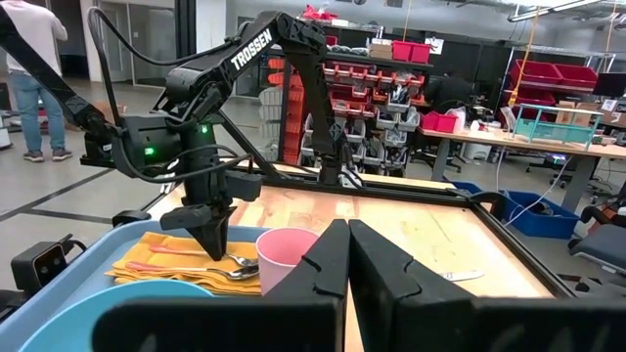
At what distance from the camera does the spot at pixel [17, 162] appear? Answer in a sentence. The camera sees the spot at pixel [17, 162] at a depth of 2.68 metres.
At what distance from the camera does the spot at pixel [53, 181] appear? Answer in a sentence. The camera sees the spot at pixel [53, 181] at a depth of 2.41 metres.
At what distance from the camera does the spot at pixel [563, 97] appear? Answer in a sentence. The camera sees the spot at pixel [563, 97] at a depth of 3.46 metres.
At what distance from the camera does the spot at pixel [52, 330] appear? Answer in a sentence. The camera sees the spot at pixel [52, 330] at a depth of 0.26 metres.
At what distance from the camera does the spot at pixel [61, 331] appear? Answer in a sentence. The camera sees the spot at pixel [61, 331] at a depth of 0.27 metres.
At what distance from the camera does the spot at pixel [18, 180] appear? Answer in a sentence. The camera sees the spot at pixel [18, 180] at a depth of 2.37 metres.
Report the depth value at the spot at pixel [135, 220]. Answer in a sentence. The estimated depth of the spot at pixel [135, 220] from the camera is 0.55 metres.
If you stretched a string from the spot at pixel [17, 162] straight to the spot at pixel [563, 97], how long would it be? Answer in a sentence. A straight line from the spot at pixel [17, 162] to the spot at pixel [563, 97] would be 5.41 metres long.
